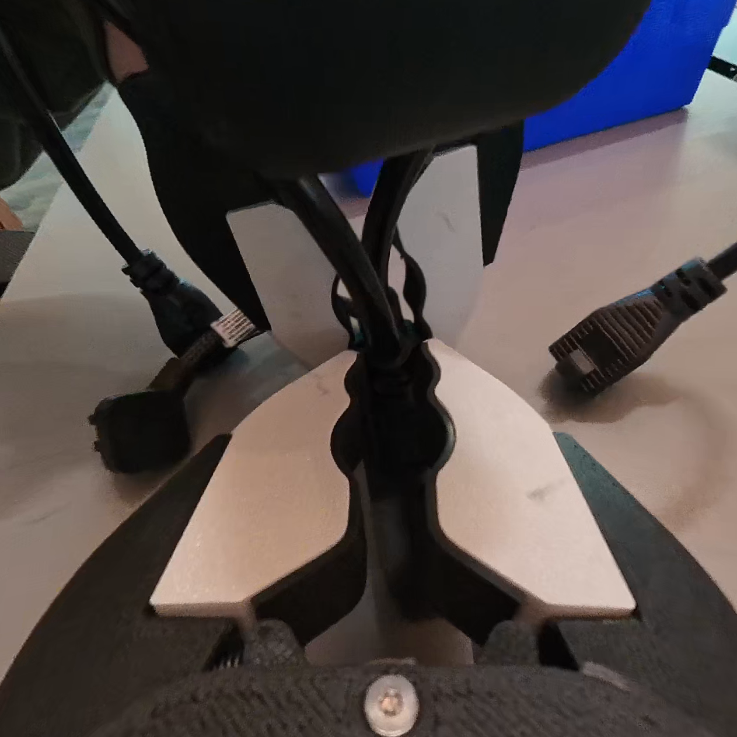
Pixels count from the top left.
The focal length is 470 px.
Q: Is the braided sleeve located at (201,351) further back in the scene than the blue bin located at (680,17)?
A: no
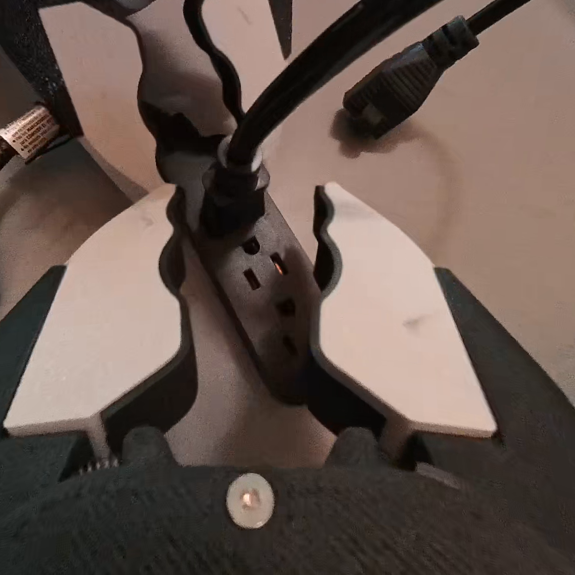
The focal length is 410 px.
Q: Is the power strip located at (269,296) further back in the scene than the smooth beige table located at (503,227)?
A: no
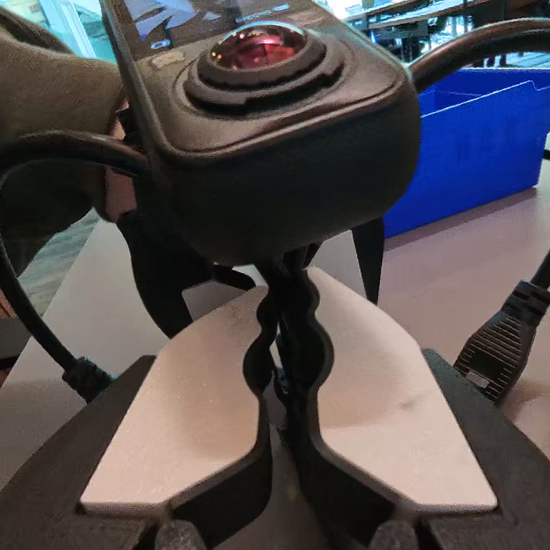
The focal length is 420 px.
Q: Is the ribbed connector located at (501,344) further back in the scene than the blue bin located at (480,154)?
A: no
